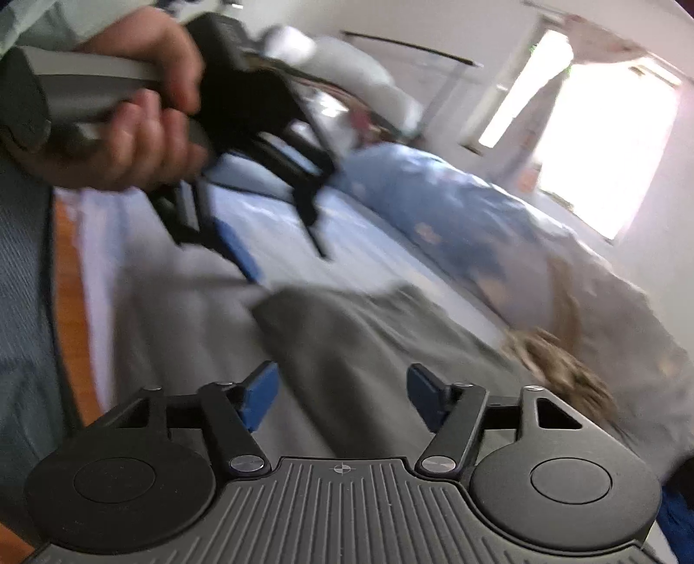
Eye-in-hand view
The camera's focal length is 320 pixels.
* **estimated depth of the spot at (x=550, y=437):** 2.3in.
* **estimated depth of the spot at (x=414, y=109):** 45.9in.
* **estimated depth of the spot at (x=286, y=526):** 1.6in.
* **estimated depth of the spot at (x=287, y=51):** 38.7in.
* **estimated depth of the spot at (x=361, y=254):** 20.3in.
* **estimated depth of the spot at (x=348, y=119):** 47.4in.
